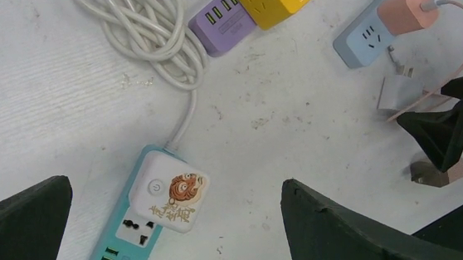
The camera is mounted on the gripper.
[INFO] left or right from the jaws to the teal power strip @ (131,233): Left.
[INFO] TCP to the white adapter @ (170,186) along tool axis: 8.2 cm.
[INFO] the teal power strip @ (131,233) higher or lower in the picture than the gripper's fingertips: Lower.
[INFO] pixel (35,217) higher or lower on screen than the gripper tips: Lower.
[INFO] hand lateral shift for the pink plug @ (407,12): Right 23.2 cm.
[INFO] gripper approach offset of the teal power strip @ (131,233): 7.6 cm.
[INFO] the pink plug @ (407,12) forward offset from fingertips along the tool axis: 26.3 cm.
